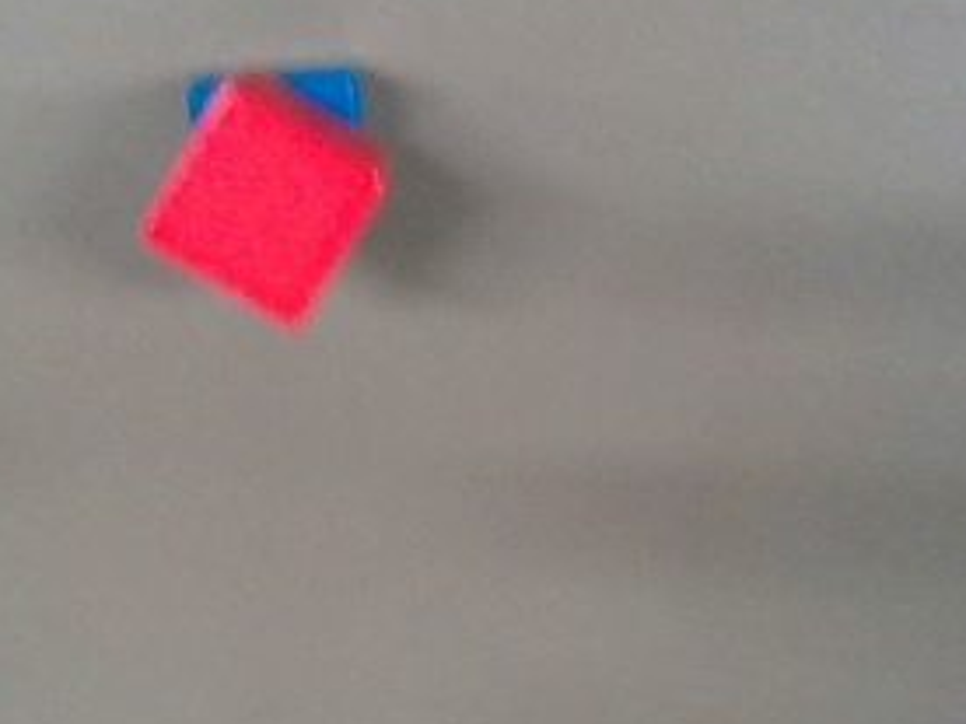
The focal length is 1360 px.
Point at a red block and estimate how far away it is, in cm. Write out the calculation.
Pixel: (264, 197)
Edges: (217, 281), (320, 110)
Span in pixels = sqrt((320 - 217)^2 + (281 - 110)^2) = 200 px
Actual span: about 5.3 cm
Distance = focal length * actual span / span in pixels = 1360 * 5.3 / 200 = 36.0 cm
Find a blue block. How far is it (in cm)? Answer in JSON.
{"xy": [341, 92], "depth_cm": 39.5}
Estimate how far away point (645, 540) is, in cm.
47.8
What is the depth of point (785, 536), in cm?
47.5
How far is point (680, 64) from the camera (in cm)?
43.2
